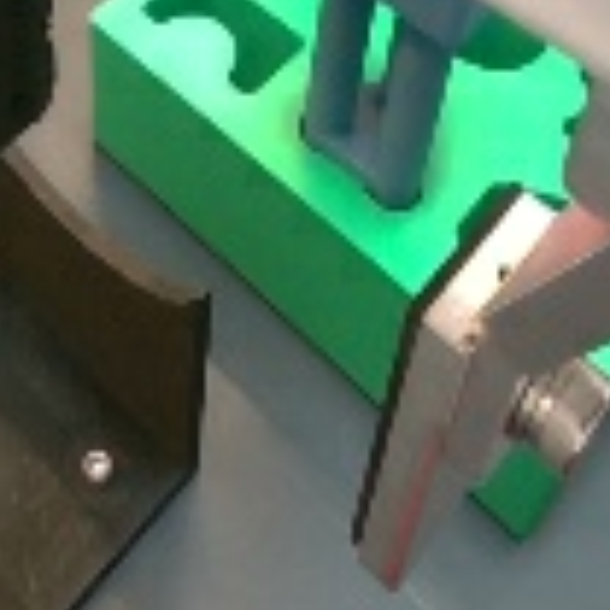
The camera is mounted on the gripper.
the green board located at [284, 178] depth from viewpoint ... 13.9 in
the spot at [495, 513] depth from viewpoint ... 13.7 in
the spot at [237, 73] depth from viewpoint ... 17.0 in
